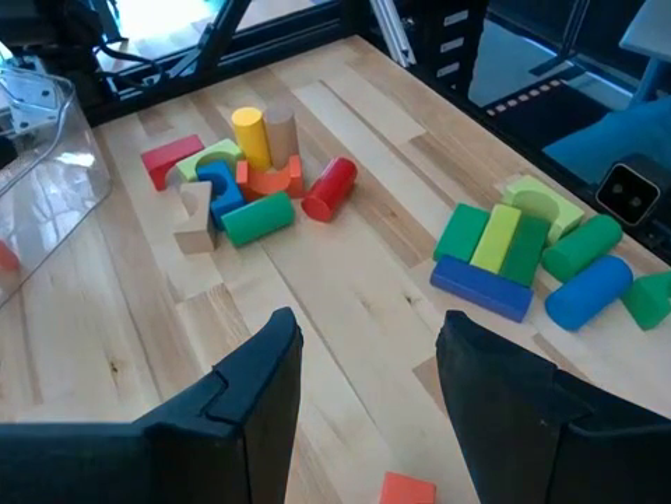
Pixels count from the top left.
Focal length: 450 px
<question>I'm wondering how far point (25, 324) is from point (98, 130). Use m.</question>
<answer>Approximately 0.258 metres.</answer>
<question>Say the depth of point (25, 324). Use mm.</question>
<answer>Approximately 363 millimetres.</answer>
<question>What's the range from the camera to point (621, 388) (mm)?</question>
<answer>Approximately 311 millimetres.</answer>
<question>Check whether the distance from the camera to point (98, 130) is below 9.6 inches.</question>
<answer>No.</answer>
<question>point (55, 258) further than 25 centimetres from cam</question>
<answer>Yes.</answer>
